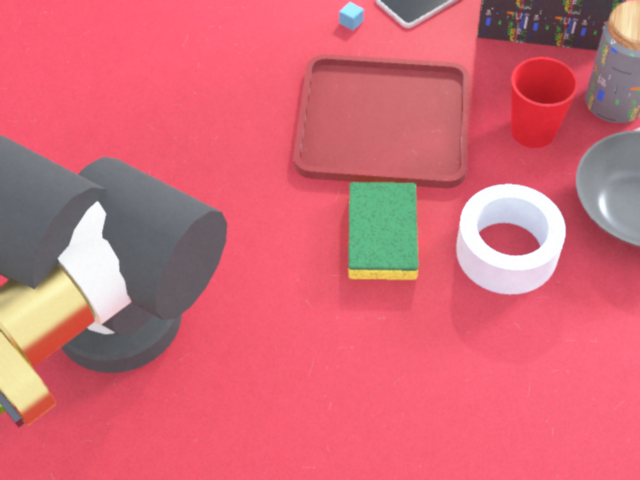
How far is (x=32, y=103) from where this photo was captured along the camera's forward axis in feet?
4.21

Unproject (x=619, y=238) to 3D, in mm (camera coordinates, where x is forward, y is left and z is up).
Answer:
(1114, -313, 2)

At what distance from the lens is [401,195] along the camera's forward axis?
116.9 centimetres

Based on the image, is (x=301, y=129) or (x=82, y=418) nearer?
(x=82, y=418)

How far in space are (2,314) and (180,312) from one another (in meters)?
0.15

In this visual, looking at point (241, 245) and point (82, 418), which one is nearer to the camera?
point (82, 418)

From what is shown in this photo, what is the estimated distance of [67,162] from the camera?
1.23 meters

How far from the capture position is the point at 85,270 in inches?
33.22

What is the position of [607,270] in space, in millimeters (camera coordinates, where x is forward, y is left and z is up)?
(1139, -307, -33)

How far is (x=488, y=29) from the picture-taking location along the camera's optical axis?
1.32 meters

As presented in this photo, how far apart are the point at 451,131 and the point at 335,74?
16.3 cm

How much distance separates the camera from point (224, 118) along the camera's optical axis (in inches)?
49.85

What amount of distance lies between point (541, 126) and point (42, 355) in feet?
2.04

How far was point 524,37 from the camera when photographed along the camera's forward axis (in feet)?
4.33

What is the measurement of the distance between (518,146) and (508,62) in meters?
0.13

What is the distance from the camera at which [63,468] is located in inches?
40.21

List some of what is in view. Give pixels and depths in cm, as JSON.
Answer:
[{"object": "sponge", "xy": [382, 231], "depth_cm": 114.2}, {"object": "tray", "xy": [383, 121], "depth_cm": 125.6}]

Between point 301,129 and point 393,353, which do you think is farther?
point 301,129
